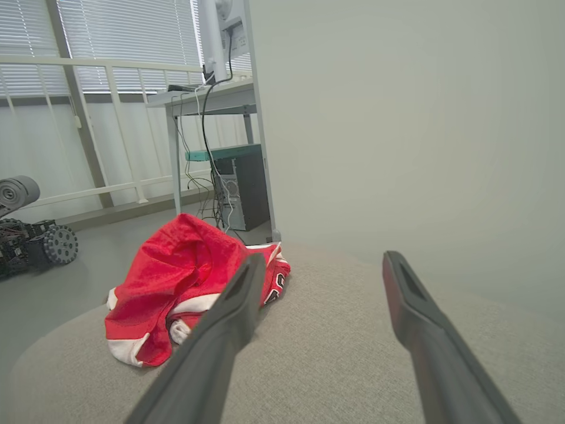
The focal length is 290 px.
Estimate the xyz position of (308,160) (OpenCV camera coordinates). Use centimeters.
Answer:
(7.8, -15.5, 88.6)

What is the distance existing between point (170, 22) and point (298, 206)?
1.98 meters

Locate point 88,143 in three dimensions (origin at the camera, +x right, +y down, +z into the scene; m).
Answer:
(-1.201, -0.422, 1.988)

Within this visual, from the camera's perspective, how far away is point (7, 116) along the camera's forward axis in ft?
5.69

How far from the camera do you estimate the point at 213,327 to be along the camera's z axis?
0.239 ft

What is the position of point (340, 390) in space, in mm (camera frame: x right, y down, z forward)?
(49, 153, 234)

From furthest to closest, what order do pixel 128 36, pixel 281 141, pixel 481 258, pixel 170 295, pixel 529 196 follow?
pixel 128 36, pixel 281 141, pixel 481 258, pixel 529 196, pixel 170 295

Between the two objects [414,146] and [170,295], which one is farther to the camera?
[414,146]

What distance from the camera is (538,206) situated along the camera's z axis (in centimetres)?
47.6

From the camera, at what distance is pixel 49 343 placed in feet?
1.32

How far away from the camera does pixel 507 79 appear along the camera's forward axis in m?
0.48

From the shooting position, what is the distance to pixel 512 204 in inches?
19.97

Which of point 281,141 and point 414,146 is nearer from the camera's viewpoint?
point 414,146

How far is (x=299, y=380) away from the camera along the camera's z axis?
9.91 inches

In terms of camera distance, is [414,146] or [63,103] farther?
[63,103]

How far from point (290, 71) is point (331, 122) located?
0.20 m

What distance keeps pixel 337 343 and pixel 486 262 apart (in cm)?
46.8

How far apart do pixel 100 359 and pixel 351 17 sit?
31.35 inches

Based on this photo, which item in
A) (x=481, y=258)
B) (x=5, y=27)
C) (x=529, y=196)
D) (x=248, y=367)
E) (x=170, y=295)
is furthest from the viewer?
(x=5, y=27)

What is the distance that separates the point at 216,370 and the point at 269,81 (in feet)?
3.19

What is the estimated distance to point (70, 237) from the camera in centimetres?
155.6

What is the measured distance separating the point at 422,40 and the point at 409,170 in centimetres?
26.3

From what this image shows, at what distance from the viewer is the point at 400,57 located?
2.029ft
